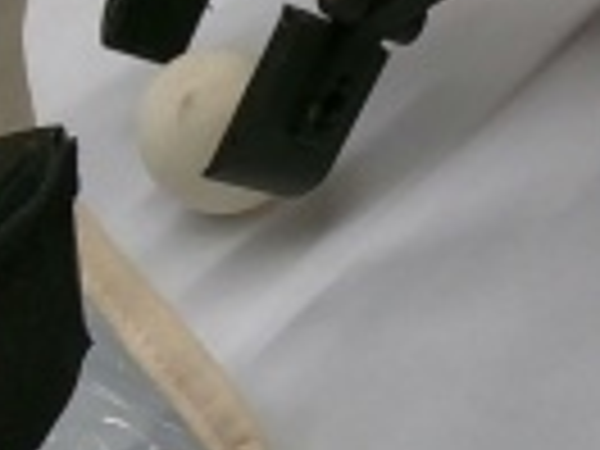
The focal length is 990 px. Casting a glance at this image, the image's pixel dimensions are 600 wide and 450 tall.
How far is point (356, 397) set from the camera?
197mm

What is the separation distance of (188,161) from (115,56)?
108mm

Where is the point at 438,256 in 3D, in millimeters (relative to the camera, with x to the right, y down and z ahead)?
(32, 7, 223)

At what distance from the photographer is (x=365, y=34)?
192 mm

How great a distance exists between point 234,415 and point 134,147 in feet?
0.378

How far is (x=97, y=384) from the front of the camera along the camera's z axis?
21.4 cm

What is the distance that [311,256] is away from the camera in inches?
9.11

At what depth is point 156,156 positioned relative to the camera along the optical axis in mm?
232

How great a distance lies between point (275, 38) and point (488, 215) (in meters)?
0.070

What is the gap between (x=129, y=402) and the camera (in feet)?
0.686

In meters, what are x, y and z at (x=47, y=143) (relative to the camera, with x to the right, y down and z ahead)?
(-0.024, -0.008, 0.098)

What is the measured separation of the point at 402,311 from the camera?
212 mm

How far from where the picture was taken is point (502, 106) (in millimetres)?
260

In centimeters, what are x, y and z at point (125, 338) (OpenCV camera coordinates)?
(-3.1, 2.0, 18.3)

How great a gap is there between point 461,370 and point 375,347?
20 mm

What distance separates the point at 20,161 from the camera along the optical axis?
9.4 cm
